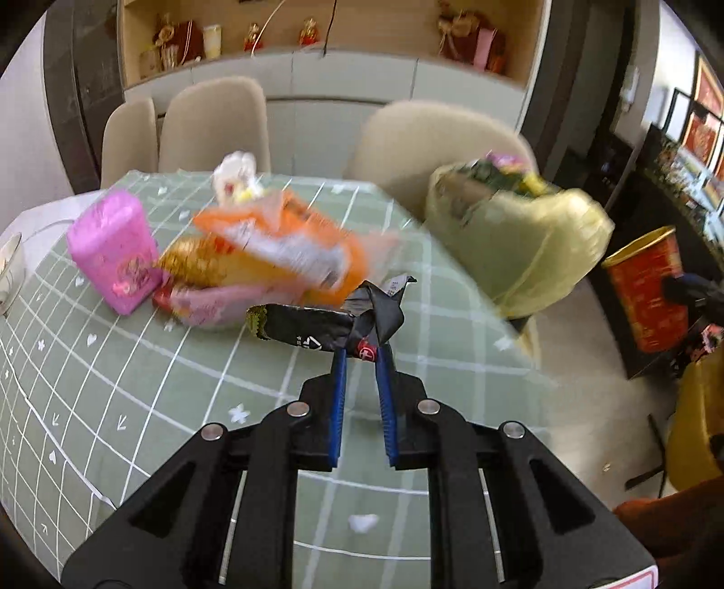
The 3D distance between the spot at pixel [337, 318] and the green tablecloth near [135, 385] comes to 188 mm.
From the spot at pixel [461, 485] to the spot at pixel [299, 147] it is 1107 mm.
Of the spot at pixel [550, 90] and the green tablecloth near [135, 385], the one in front from the camera's view is the green tablecloth near [135, 385].
The distance from the camera to the spot at pixel [299, 147] is 952 mm.
Of the spot at pixel [215, 295] and the spot at pixel [337, 318], the more distant from the viewpoint is the spot at pixel [215, 295].
The direct distance between the spot at pixel [550, 90] and the spot at pixel [533, 290] works out to 2703 mm.
Seen from the camera, the spot at pixel [533, 290] lies at a depth of 308 mm.
